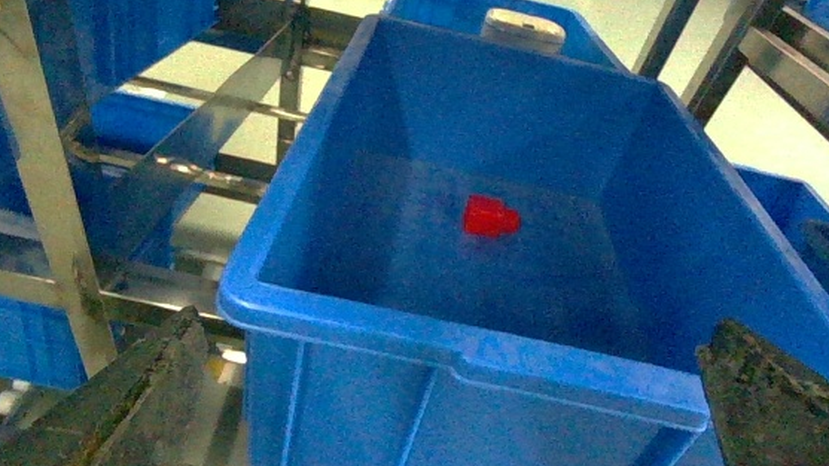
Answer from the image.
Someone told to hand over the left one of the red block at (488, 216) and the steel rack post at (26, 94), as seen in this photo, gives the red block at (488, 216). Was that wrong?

yes

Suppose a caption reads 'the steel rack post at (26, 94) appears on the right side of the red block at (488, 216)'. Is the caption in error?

yes

